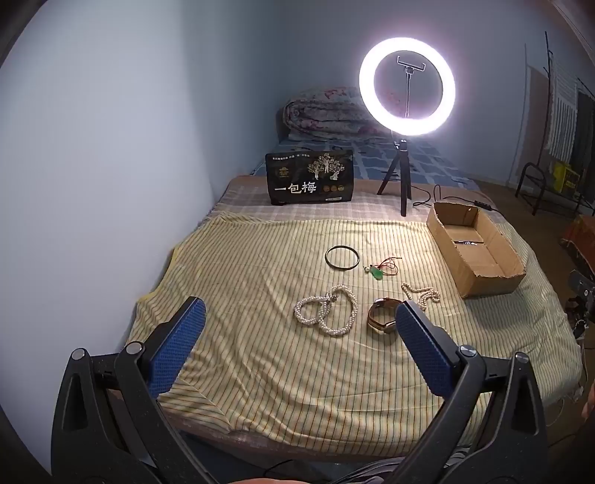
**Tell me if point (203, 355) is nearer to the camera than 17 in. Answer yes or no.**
yes

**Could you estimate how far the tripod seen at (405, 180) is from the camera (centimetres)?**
56.5 cm

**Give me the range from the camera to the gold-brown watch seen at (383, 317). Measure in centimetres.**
33.9 cm

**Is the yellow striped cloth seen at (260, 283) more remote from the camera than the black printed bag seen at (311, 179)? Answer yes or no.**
no

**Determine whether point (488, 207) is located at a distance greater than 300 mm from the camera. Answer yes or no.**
yes

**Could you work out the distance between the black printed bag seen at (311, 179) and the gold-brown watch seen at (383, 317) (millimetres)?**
405 mm

